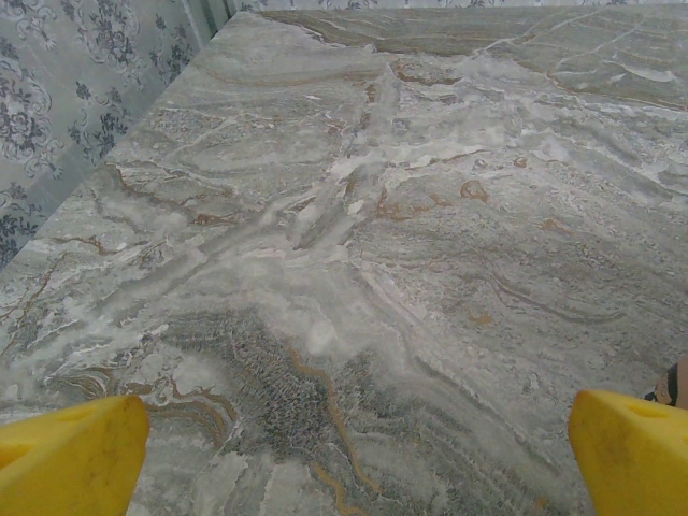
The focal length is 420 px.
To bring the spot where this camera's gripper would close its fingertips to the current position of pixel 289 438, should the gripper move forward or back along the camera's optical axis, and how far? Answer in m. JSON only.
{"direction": "forward", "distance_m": 0.053}

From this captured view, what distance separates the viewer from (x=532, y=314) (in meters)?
0.165

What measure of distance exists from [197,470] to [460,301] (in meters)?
0.116

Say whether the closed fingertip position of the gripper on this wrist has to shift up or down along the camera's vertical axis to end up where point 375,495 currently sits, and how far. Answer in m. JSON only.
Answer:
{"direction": "down", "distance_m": 0.040}

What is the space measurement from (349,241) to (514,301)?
76mm

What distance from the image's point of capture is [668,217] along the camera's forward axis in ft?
0.610

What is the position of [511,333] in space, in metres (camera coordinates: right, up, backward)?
(0.065, -0.029, -0.161)

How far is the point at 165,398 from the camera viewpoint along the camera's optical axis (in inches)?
6.28

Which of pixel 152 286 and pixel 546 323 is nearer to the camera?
pixel 546 323

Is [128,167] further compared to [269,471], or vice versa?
[128,167]

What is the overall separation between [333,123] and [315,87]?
1.81 inches

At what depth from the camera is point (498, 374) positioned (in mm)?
152

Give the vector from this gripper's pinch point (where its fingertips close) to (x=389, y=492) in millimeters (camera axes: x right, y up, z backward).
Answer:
(13, -40, -39)

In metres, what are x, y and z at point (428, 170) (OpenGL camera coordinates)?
(0.046, 0.046, -0.222)

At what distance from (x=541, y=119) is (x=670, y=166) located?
67 millimetres

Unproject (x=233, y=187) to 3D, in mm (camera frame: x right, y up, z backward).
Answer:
(-59, 39, -231)

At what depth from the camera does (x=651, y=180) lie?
0.200 meters

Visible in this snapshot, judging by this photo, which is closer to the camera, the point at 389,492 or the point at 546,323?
the point at 389,492

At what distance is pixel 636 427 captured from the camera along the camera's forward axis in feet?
0.240

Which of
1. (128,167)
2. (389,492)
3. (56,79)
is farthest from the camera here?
(56,79)

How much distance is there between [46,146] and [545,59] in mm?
342

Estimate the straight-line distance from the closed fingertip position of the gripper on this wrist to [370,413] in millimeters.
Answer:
60

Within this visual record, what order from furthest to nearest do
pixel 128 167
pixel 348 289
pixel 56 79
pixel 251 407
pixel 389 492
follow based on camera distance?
pixel 56 79, pixel 128 167, pixel 348 289, pixel 251 407, pixel 389 492

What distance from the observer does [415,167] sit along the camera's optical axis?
22.5cm

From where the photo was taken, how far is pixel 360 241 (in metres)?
0.197

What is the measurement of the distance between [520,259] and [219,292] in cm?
13.3

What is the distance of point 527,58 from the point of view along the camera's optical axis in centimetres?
28.0
